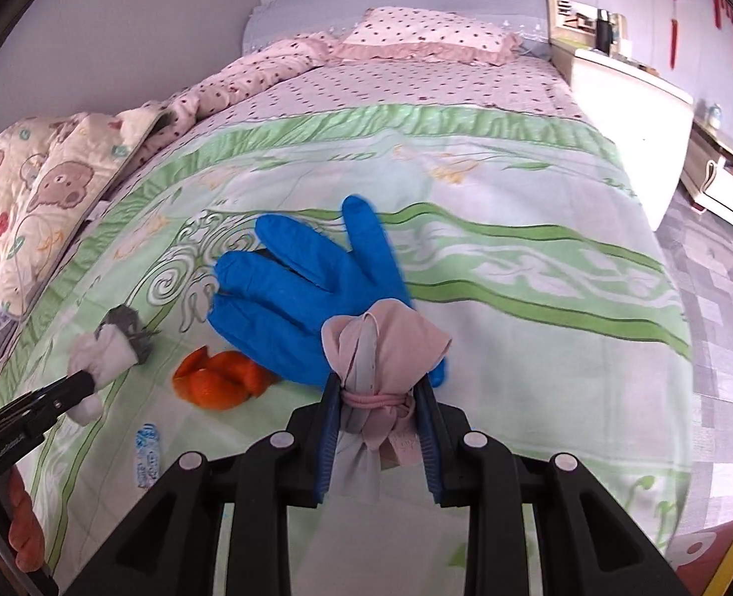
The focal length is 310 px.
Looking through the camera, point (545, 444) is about 127mm away.
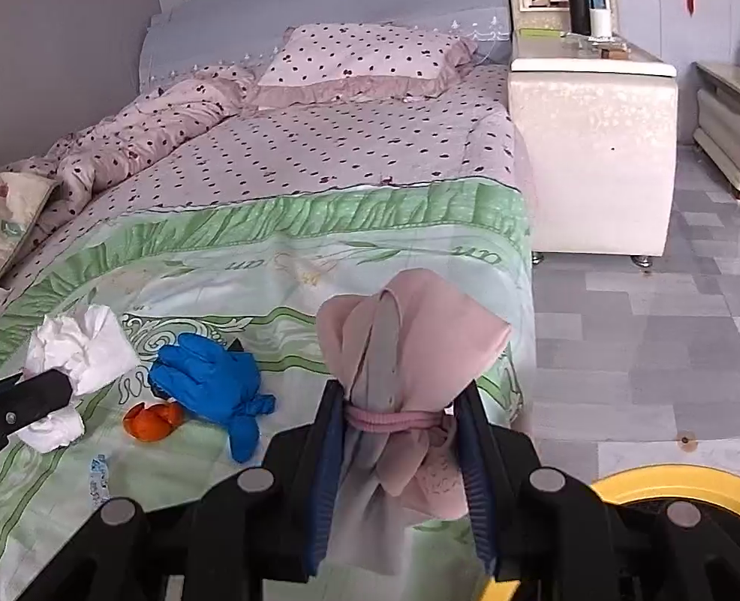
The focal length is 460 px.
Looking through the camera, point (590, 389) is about 941mm away.
